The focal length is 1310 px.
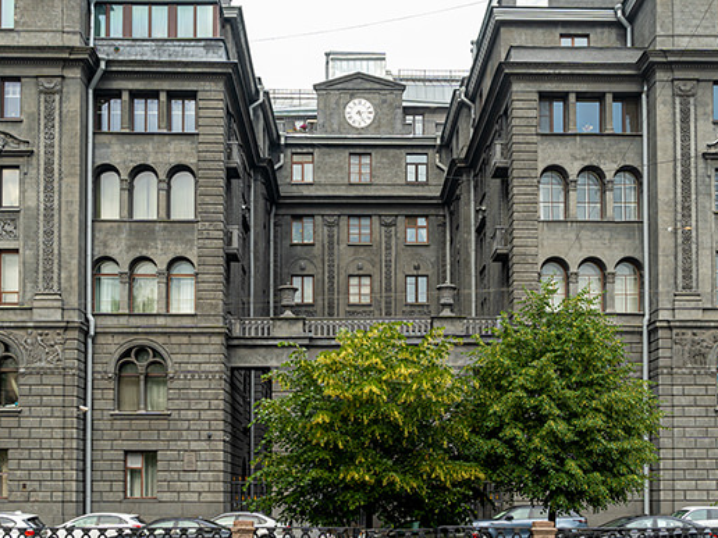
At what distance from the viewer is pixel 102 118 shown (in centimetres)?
5003

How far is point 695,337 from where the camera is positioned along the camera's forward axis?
157ft

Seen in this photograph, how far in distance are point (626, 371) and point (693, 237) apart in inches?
354

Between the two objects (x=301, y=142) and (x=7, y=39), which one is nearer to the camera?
(x=7, y=39)

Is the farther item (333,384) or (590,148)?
(590,148)

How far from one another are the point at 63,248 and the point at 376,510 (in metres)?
16.8

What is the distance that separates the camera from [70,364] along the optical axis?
1848 inches

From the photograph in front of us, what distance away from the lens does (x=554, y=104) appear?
167 feet

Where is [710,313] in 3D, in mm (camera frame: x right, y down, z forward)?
(12844, 1627, 47911)

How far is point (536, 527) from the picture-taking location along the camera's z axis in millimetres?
32210

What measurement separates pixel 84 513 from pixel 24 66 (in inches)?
649

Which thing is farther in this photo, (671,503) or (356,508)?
(671,503)

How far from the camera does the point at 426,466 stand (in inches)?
1434

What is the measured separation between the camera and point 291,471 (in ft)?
123

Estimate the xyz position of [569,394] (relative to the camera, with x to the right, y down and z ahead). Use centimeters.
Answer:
(633, 376, 3938)

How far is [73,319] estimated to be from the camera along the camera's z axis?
155 ft

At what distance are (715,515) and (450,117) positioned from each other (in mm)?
36689

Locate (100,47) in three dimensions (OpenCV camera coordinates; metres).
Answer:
(-9.89, -8.47, 50.02)

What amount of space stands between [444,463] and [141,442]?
15.4 m

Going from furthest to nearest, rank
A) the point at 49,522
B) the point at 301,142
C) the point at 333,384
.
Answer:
1. the point at 301,142
2. the point at 49,522
3. the point at 333,384

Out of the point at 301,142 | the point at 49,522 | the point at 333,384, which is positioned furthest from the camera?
the point at 301,142

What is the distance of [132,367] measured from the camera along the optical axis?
49010 millimetres

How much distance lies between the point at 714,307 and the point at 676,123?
7.03 meters
